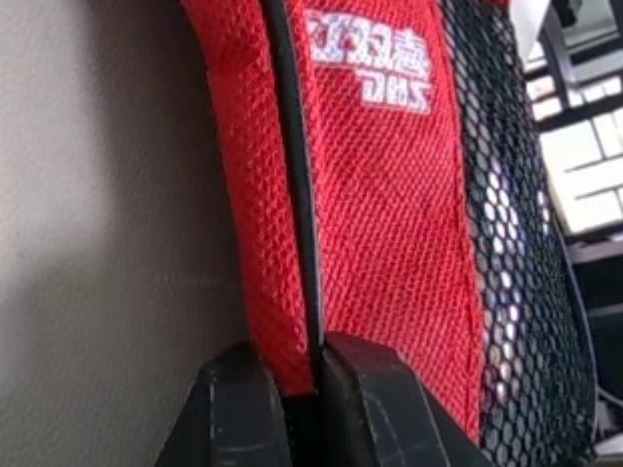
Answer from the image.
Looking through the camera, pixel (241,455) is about 0.069 m away.
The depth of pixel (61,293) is 0.095 m.
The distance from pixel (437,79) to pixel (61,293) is 0.089 m.
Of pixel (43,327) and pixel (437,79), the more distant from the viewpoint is pixel (437,79).
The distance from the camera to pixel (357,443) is 0.073 m.
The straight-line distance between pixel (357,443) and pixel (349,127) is 0.060 m.
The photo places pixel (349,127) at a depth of 0.122 m.
